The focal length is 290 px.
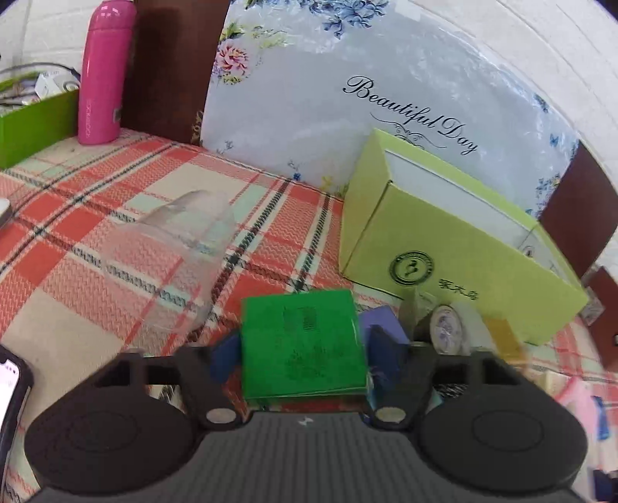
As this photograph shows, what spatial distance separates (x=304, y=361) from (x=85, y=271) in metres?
0.15

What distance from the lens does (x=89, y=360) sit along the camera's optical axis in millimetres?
115

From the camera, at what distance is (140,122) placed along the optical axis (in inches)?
12.77

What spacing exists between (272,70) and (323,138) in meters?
0.10

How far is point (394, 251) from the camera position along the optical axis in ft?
0.66

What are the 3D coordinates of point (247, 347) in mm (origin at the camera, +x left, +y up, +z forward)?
(28, -41, 132)

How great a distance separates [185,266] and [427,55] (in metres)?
0.32

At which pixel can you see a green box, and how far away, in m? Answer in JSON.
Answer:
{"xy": [303, 344], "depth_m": 0.132}

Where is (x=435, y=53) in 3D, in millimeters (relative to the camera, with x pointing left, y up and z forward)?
(-142, 227, 229)

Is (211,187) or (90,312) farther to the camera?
(211,187)

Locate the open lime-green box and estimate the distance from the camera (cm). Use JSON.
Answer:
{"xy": [459, 248], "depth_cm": 18.9}

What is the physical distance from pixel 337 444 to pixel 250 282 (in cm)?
15.1

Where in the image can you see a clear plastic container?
[185,248]

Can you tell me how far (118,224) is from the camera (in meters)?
0.19

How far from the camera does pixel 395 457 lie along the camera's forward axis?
1.84 inches

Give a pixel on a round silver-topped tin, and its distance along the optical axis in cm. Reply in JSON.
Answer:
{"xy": [444, 331], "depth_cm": 16.2}

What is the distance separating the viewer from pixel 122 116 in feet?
1.05

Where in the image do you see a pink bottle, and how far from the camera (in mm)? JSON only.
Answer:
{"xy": [104, 74], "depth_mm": 225}

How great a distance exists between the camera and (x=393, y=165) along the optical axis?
309mm

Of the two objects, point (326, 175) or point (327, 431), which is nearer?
point (327, 431)

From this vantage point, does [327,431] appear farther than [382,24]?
No

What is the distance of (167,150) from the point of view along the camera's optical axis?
0.30 meters
